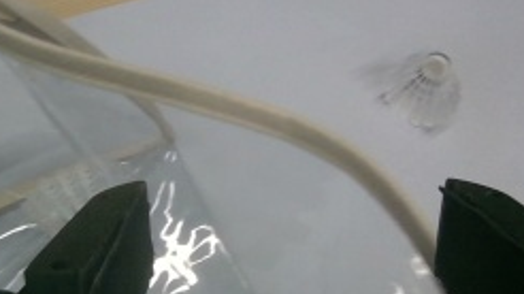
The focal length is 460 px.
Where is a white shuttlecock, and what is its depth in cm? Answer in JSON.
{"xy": [422, 92], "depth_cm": 43.6}
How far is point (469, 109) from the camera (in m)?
0.440
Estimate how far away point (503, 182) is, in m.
0.413
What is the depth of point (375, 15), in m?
0.464
